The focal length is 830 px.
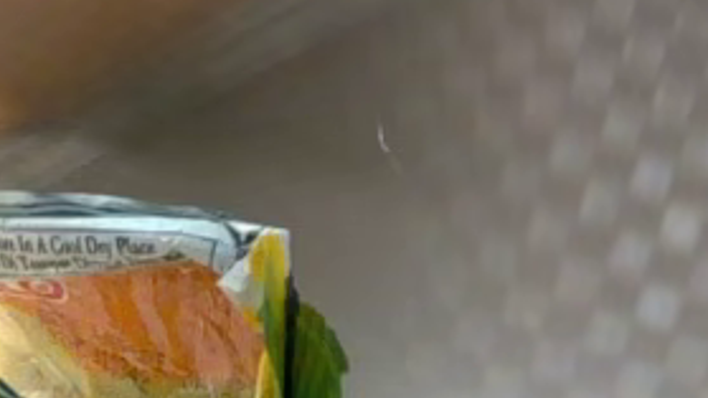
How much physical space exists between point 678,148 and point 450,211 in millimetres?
71

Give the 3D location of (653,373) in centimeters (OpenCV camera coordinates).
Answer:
(8.8, 5.3, 25.5)

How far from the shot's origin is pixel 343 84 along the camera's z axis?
0.878ft

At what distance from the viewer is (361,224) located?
261 mm

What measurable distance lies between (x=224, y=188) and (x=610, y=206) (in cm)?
11.9

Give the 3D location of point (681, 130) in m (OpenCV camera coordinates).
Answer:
(0.098, -0.020, 0.266)

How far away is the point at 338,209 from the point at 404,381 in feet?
0.187

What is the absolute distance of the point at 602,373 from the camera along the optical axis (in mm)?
255

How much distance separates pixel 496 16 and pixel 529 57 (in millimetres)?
17

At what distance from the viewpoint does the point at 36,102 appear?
0.265 meters

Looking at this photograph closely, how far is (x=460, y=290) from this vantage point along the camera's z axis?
25.8 centimetres

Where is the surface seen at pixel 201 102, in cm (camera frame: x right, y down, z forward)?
(-5.0, -3.1, 26.6)

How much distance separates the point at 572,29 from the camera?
10.67 inches

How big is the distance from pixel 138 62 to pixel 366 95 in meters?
0.075

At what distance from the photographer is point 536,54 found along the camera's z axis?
270mm

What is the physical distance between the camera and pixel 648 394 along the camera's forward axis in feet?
0.833

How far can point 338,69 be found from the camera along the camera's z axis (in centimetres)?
26.9

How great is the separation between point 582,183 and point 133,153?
5.57 inches
